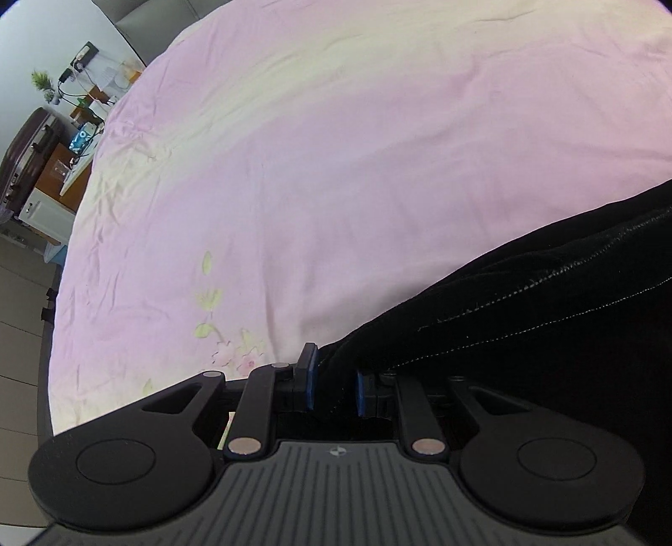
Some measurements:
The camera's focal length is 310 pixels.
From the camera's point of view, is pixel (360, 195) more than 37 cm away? No.
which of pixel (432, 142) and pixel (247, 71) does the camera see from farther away pixel (247, 71)
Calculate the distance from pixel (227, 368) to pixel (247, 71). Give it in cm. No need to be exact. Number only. 42
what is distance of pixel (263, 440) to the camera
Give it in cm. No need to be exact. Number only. 6
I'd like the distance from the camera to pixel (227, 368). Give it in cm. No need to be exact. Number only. 23
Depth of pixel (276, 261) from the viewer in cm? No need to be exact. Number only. 25
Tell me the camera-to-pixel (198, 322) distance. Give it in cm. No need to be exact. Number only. 25
